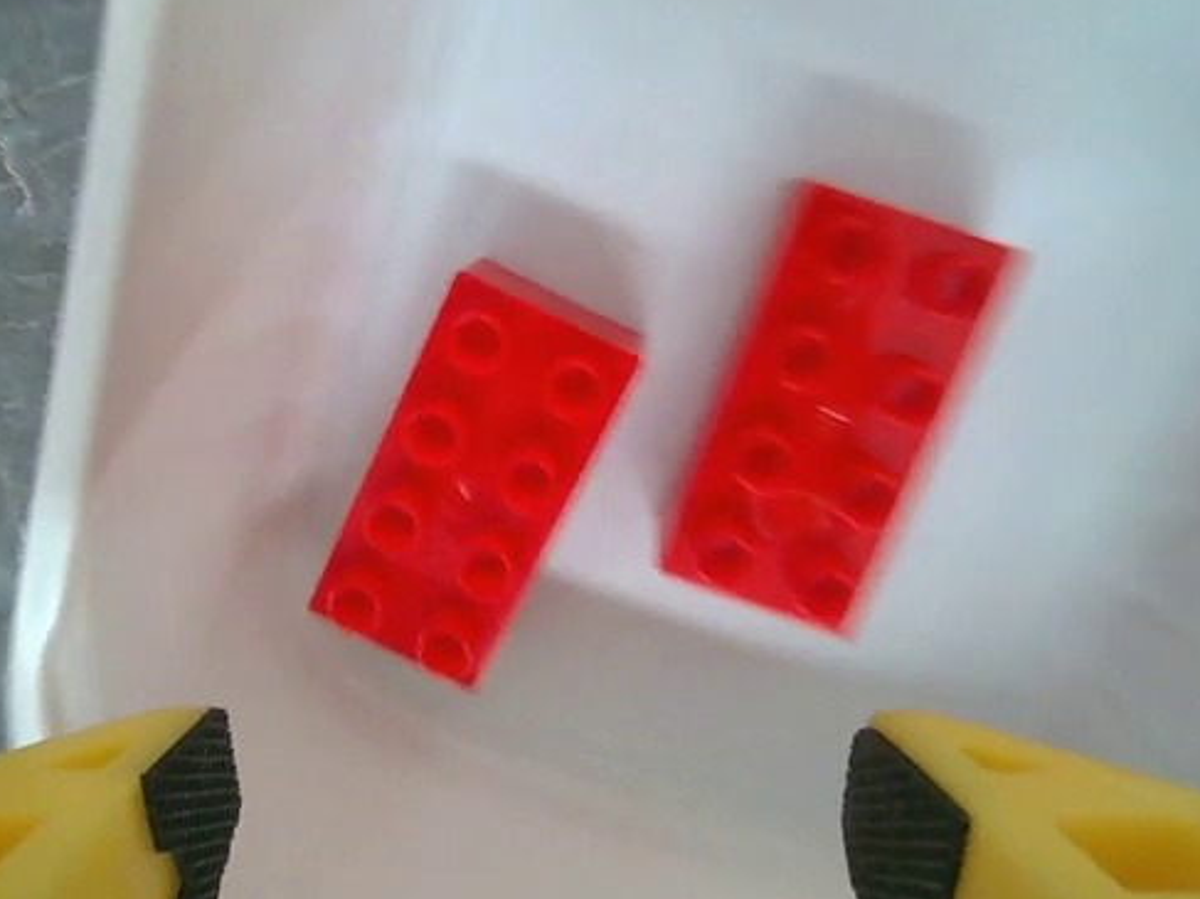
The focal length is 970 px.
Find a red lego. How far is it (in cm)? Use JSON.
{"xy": [516, 387], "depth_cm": 14.4}
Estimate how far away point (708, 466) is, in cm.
14.5
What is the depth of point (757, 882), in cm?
18.4
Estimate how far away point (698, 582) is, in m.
0.15
